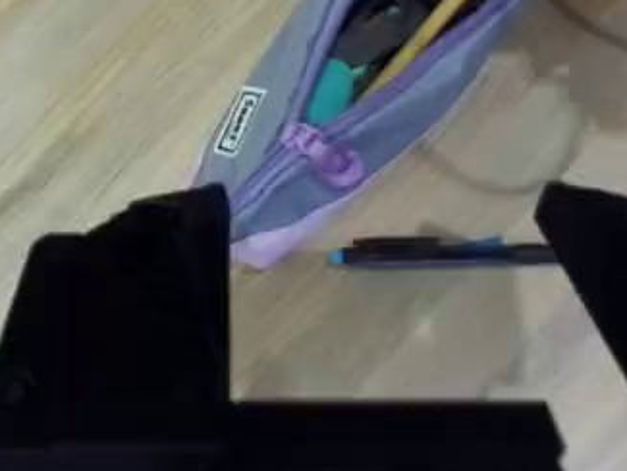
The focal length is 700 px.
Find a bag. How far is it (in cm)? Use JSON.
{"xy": [303, 143], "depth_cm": 31.9}
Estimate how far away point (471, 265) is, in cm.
39.5
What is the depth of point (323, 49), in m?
0.334
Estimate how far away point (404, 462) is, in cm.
9.1
